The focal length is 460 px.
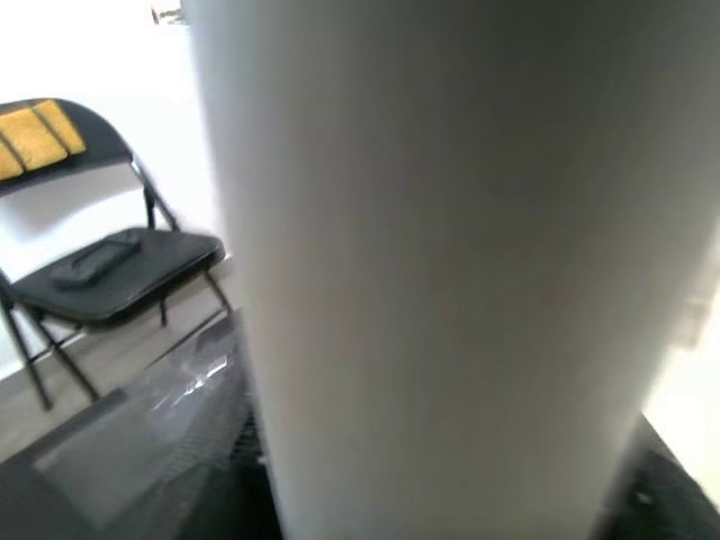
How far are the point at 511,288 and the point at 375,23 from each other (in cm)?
2.9

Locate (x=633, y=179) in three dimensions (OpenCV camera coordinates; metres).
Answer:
(0.025, -0.008, 0.042)

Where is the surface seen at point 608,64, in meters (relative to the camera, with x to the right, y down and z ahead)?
(0.021, -0.017, 0.039)

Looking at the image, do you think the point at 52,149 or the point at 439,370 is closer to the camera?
the point at 439,370

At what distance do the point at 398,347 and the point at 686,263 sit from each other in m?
0.031

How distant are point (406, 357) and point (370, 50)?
1.27 inches

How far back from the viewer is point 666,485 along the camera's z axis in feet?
0.196

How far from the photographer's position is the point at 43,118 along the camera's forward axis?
0.997 meters

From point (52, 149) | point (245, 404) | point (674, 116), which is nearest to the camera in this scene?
point (674, 116)

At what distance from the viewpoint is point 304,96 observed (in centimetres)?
4.4

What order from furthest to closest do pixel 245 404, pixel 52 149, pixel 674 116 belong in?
1. pixel 52 149
2. pixel 245 404
3. pixel 674 116

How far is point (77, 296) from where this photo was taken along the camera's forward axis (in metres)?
0.922

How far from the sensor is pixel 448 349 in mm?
51

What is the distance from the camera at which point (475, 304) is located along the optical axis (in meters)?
0.048

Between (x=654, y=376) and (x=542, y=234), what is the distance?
2.6 centimetres

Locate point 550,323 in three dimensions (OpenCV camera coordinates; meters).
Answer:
(0.020, 0.006, 0.048)

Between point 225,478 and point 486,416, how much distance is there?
3.5 centimetres

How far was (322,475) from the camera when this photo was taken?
0.062 metres

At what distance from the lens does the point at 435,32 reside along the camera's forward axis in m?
0.039

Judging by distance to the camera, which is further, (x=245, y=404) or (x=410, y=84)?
(x=245, y=404)

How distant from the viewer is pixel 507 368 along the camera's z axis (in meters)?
0.051

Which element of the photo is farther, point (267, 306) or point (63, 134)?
point (63, 134)

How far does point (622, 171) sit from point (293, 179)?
0.032 metres
